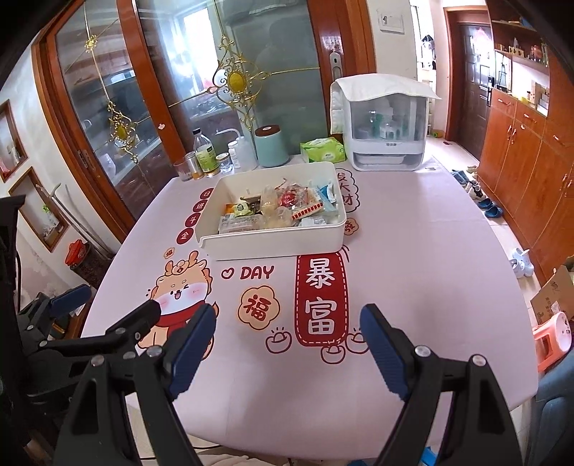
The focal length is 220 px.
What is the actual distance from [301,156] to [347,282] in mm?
550

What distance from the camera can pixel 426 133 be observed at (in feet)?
1.626

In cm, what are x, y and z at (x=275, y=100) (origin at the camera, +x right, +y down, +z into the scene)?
(-4.5, -52.8, 66.3)

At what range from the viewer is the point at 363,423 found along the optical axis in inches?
8.98

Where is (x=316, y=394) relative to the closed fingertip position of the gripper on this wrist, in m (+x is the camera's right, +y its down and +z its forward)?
(0.042, 0.187, 0.145)

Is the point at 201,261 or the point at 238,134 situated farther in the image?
the point at 238,134

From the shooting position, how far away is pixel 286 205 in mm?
473

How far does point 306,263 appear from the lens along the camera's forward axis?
442 mm

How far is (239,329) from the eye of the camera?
0.370 m

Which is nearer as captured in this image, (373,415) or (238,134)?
(373,415)

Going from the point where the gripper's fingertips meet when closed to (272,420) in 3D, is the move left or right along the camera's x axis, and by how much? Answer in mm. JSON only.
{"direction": "left", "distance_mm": 24}

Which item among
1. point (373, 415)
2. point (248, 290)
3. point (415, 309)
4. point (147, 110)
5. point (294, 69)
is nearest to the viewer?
point (373, 415)

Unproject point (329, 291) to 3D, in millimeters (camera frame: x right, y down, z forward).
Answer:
(76, 82, 393)

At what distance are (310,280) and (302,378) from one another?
0.601 ft

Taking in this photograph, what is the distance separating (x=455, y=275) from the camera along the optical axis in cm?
35.1

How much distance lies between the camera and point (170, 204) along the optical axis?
720mm

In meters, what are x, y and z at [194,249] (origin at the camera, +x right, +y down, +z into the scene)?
(-0.240, 0.008, 0.531)

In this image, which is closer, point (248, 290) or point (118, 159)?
point (248, 290)

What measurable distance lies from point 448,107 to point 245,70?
2.964 meters

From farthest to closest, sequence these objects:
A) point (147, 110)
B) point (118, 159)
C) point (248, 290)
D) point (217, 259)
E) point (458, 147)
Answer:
1. point (458, 147)
2. point (118, 159)
3. point (147, 110)
4. point (217, 259)
5. point (248, 290)

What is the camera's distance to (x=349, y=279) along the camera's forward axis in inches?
15.80

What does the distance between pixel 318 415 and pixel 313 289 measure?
226 mm

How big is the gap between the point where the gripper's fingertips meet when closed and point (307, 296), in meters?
0.272

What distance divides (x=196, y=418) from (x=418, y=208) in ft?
2.195

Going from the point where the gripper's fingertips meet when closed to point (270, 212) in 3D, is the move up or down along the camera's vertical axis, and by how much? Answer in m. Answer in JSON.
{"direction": "up", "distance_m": 0.113}

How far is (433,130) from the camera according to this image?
88.95 inches

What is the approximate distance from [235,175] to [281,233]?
282 millimetres
